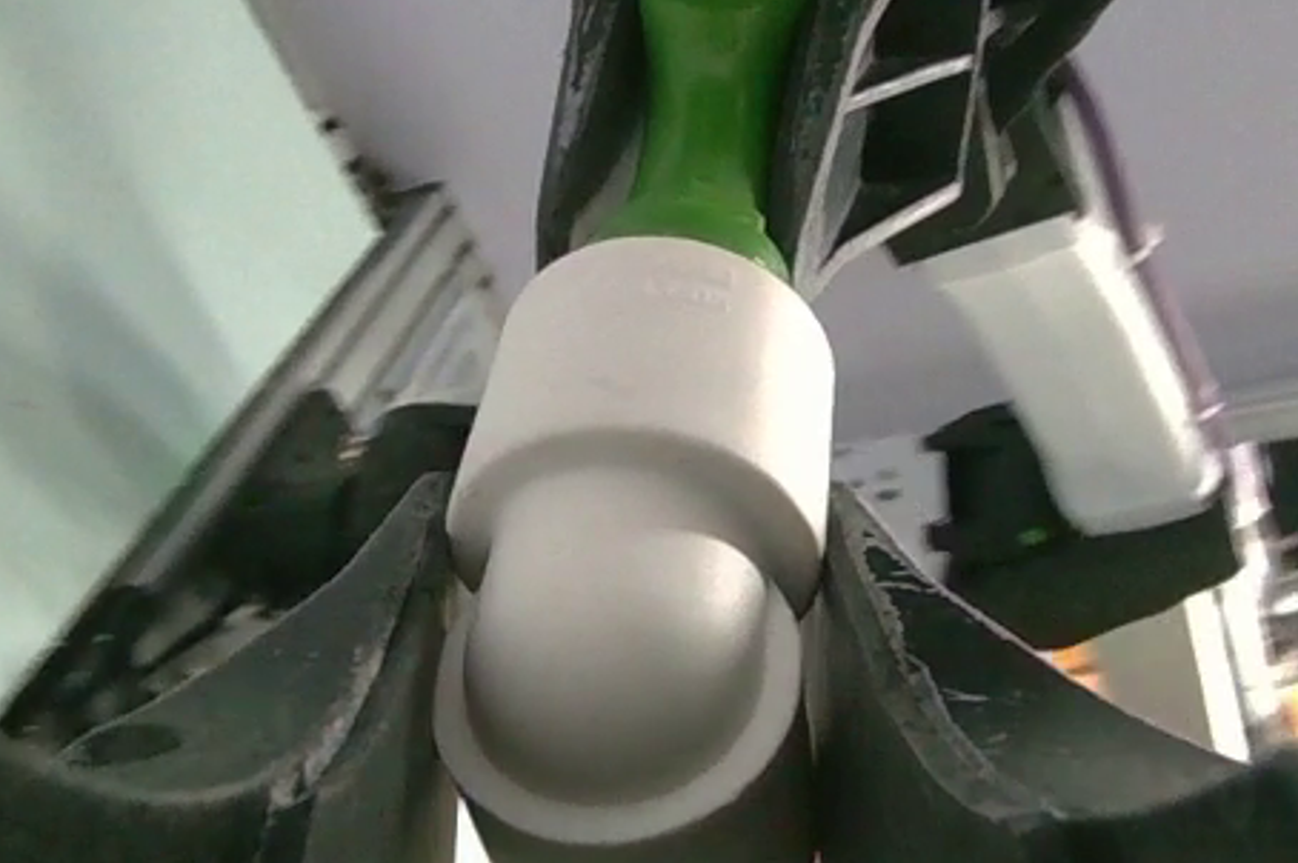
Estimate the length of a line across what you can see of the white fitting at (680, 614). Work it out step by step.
Real size: about 3.0 cm
Opposite edges: (469, 605), (797, 619)
Apparent size = sqrt((797 - 469)^2 + (619 - 605)^2) = 328 px
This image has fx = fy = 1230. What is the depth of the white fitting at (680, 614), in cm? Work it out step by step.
Distance from the camera = focal length * real size / apparent size = 1230 * 3.0 / 328 = 11.2 cm
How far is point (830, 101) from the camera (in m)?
0.165
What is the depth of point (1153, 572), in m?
0.462
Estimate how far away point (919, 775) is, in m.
0.072
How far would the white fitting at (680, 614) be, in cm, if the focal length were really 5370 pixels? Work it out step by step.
Distance from the camera = focal length * real size / apparent size = 5370 * 3.0 / 328 = 49.1 cm
